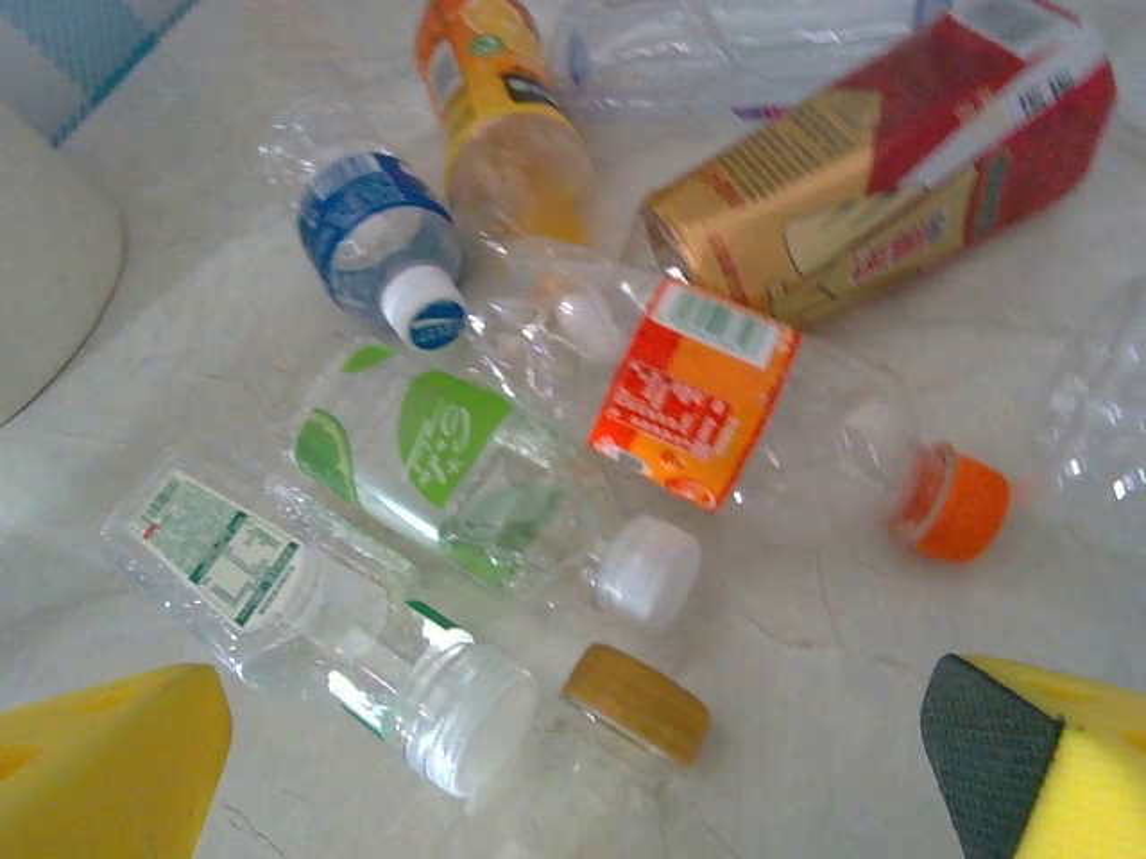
**Question:** If a level laser beam moves upward across the image from its bottom, which of the orange NFC juice bottle seen at 520,170 or the white label seen at 233,555 does it cross first? Answer in JSON.
**Answer:** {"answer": "the white label"}

**Question:** A person stands in front of the camera, facing it. Which of their hands, right or left, is nearer to the white label seen at 233,555? Answer in JSON.
**Answer:** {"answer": "right"}

**Question:** Which direction, left or right as seen in the image, should the white label seen at 233,555 be nudged to get it closer to the orange NFC juice bottle seen at 520,170? Answer in JSON.
**Answer:** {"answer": "right"}

